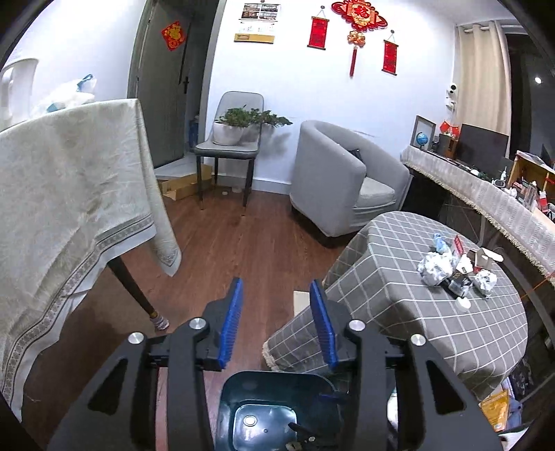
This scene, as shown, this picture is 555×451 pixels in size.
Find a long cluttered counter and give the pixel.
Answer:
(486, 194)

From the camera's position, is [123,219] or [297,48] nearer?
[123,219]

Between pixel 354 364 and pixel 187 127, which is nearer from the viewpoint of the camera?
pixel 354 364

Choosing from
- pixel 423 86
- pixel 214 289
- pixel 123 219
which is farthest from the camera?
pixel 423 86

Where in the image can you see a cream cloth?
(69,194)

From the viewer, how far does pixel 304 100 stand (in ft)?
4.705

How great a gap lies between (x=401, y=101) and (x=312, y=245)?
1.477 metres

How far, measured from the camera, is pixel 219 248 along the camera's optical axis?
1094 millimetres

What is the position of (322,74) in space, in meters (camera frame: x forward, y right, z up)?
(1.309, 0.364, 1.211)

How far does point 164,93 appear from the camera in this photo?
1772 millimetres

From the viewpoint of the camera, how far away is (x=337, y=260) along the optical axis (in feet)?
1.721

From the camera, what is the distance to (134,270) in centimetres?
84.0

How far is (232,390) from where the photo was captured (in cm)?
35.9

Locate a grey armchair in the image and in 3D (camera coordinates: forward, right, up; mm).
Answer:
(340,180), at (1015, 324, 245)

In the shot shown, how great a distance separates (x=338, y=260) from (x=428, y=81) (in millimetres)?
1979

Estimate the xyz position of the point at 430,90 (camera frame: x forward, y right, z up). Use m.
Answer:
(1.224, 1.404, 1.261)

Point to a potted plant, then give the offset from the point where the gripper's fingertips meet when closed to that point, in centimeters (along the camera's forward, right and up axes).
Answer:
[232,132], offset (112.9, -27.7, 66.6)

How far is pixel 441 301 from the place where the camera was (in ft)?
0.776

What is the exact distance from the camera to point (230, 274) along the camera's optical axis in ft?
3.125

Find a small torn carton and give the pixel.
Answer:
[480, 260]

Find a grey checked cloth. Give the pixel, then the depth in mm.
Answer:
(416, 330), 207 mm

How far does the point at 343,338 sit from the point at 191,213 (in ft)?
4.666

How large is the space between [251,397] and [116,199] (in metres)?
0.582
